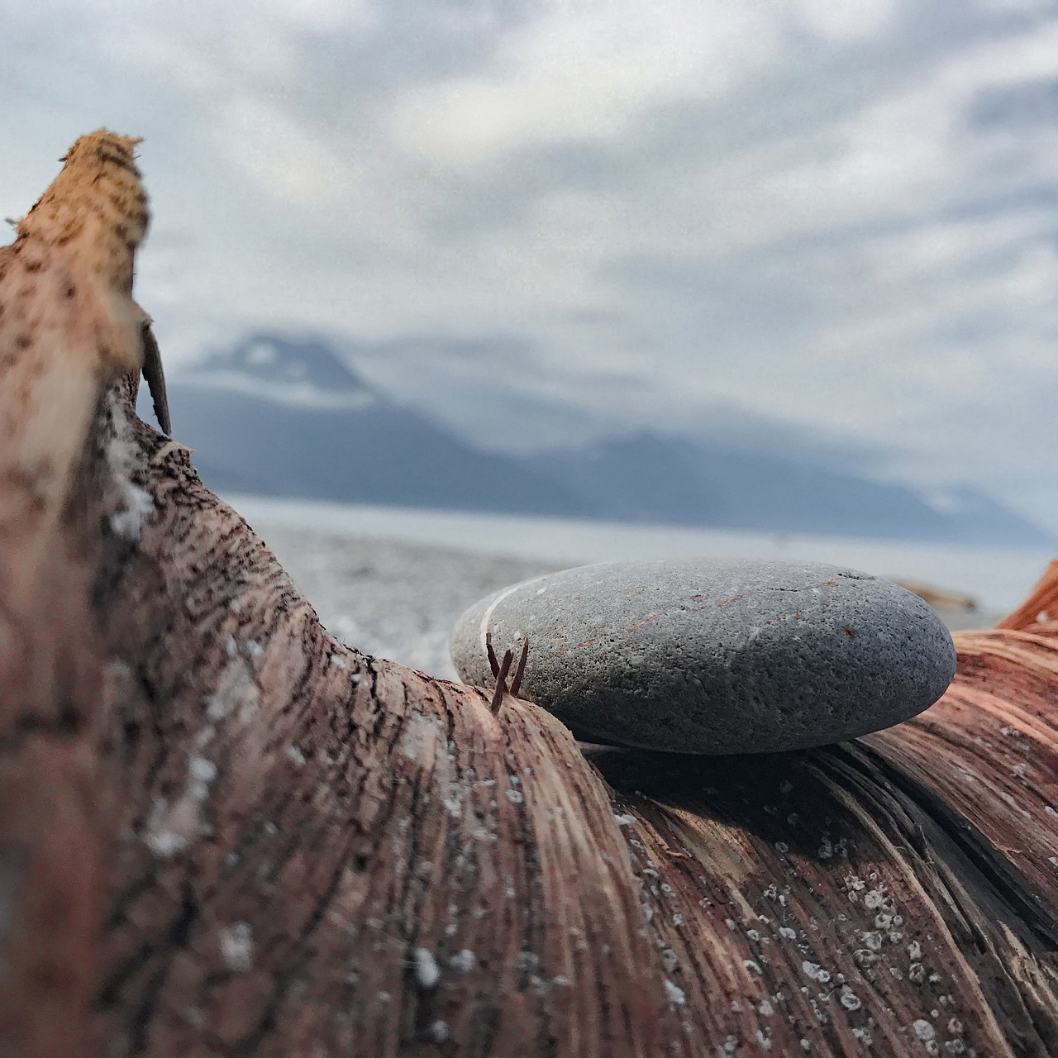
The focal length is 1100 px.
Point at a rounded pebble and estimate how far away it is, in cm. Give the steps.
Position in the image: (717, 652)
Opposite edges: (450, 643), (953, 660)
Size in pixels = √((953 − 450)² + (660 − 643)²) = 503 px
Actual size ≈ 9.2 cm
Depth = focal length × actual size / size in pixels = 1100 × 9.2 / 503 = 20.1 cm
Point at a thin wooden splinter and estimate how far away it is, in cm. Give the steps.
Position in the image: (155, 380)
Opposite edges: (145, 324), (167, 436)
Size in pixels = √((167 − 145)² + (436 − 324)²) = 114 px
Actual size ≈ 1.7 cm
Depth = focal length × actual size / size in pixels = 1100 × 1.7 / 114 = 16.4 cm
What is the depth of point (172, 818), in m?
0.133
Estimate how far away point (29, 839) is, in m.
0.124
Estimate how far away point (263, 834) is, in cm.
13.8
